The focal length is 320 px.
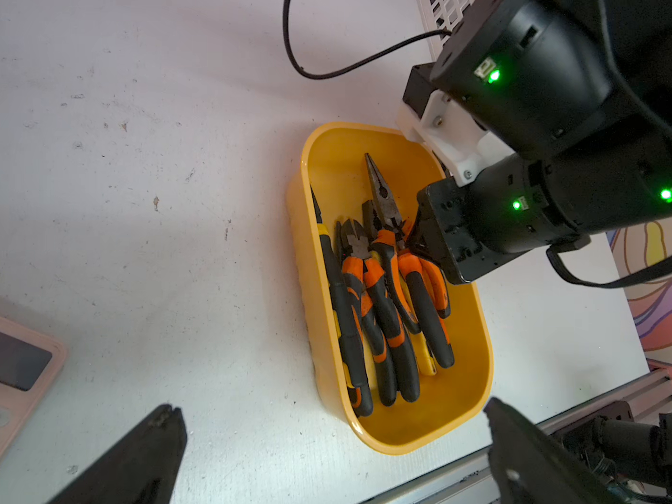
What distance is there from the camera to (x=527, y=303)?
17.51 inches

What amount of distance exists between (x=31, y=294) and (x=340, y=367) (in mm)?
200

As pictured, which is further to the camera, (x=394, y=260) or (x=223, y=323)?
(x=394, y=260)

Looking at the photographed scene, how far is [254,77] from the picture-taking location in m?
0.316

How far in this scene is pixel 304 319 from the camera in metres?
0.283

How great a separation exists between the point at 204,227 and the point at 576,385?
520mm

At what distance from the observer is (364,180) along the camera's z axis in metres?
0.351

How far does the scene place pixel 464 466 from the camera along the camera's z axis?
0.330 m

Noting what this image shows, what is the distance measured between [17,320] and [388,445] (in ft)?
0.804

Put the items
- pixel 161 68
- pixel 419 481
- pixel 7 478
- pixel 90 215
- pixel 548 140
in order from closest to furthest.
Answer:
pixel 548 140
pixel 7 478
pixel 90 215
pixel 161 68
pixel 419 481

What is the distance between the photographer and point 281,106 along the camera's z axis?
12.74 inches

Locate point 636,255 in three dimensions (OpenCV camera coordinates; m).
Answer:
(0.588, 0.005, 0.638)

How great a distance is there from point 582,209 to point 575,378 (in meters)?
0.408

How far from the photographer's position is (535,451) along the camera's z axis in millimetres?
74

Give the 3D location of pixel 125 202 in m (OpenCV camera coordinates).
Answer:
(-0.156, -0.035, 0.234)

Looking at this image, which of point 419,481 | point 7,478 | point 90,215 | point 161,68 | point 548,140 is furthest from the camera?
point 419,481

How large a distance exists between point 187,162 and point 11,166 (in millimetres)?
108

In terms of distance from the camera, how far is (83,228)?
21.7cm

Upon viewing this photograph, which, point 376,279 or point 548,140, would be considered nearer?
point 548,140

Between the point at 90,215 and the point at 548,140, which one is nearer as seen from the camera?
the point at 548,140

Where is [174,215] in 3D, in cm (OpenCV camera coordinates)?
(-12.7, -2.7, 24.9)

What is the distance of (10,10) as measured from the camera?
22.5 cm

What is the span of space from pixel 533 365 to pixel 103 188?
0.496m
